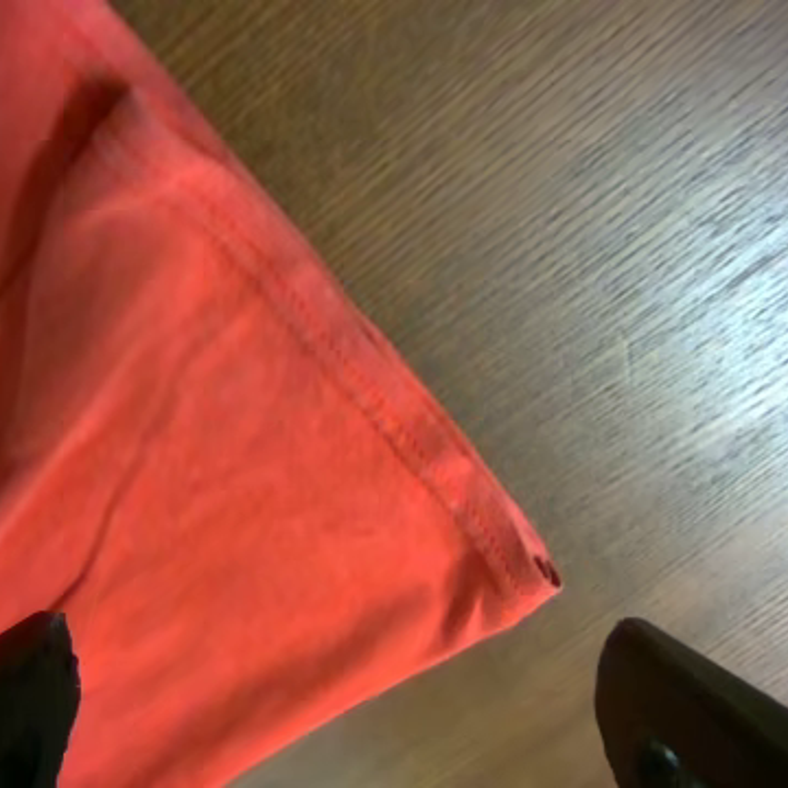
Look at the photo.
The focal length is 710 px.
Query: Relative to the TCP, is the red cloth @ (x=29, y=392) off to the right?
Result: No.
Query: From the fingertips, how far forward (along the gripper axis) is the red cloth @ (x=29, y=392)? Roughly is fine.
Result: 10 cm.
